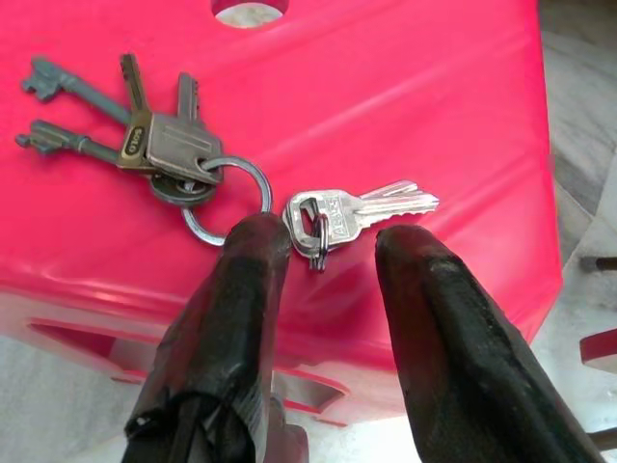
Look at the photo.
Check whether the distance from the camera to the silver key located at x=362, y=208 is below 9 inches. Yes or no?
yes
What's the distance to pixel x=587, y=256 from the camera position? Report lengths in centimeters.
65.3
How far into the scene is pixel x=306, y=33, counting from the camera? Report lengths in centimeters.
15.2
